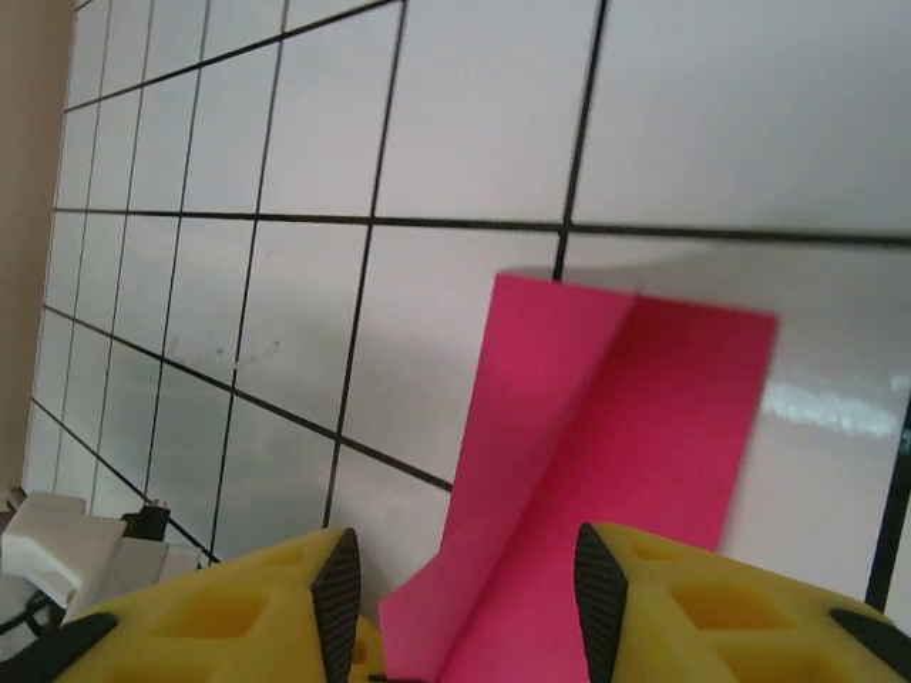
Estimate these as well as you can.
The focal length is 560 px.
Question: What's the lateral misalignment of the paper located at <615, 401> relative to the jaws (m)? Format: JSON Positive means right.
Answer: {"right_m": 0.047}

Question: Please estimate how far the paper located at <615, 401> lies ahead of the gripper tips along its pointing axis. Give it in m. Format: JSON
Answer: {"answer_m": 0.080}

